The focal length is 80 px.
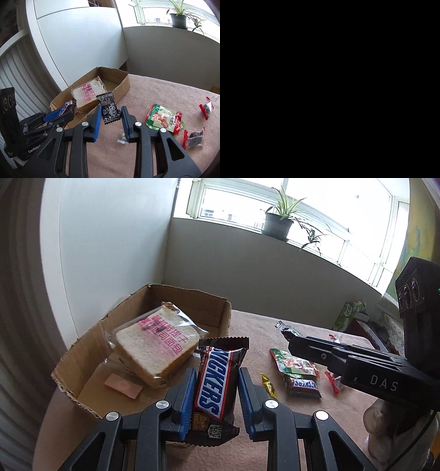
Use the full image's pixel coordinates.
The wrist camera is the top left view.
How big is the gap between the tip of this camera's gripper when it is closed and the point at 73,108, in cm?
7.0

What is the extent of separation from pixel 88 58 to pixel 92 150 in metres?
0.410

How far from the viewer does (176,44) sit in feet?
1.419

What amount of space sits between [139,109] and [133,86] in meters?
0.096

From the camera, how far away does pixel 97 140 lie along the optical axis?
0.179 metres

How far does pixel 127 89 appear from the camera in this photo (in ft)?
0.924

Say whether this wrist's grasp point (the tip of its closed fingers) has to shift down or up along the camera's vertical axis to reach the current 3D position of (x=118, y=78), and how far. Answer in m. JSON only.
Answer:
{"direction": "up", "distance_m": 0.067}

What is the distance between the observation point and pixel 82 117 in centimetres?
24.1

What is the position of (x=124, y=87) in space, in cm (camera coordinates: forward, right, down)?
(25.8, 4.4, 0.4)

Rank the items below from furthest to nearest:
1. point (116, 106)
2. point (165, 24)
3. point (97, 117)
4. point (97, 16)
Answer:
point (165, 24), point (97, 16), point (116, 106), point (97, 117)

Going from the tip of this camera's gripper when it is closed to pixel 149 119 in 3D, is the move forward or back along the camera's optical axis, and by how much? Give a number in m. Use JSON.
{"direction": "forward", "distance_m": 0.047}

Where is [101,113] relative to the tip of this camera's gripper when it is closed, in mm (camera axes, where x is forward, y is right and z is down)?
(-18, -13, 1)

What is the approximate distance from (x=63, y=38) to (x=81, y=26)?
4.90 inches

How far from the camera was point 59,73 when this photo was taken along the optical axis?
302 mm

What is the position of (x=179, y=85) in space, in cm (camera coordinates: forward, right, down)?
(23.4, 25.6, -0.2)

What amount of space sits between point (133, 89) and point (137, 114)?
3.88 inches

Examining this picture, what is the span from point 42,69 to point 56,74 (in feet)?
0.456

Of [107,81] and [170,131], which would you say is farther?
[107,81]

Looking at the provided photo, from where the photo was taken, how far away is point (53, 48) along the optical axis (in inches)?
10.11

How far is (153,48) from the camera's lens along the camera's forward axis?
577mm

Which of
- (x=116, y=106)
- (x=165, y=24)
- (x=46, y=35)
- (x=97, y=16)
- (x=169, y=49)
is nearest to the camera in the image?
(x=116, y=106)

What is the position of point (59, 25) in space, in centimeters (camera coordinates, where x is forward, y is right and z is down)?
(24.1, -21.4, -25.9)

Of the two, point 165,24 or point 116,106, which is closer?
point 116,106

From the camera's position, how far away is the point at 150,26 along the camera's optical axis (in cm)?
47.6

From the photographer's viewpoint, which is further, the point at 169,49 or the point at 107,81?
the point at 169,49

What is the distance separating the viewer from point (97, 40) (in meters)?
0.439

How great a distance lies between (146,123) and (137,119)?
3.5cm
